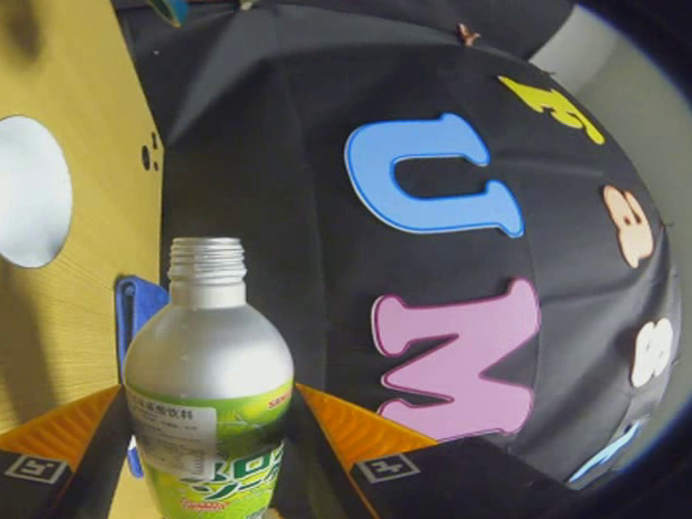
Which of the two, point [457, 449] or point [369, 80], is further from the camera? Tell me briefly.
Point [369, 80] is farther.
What's the camera depth reading for point [270, 340]? Tell me briefly.
Close to 0.11 m.
From the camera, how far is point [316, 406]? Tell me briefly.
The camera is 0.12 m from point [316, 406].
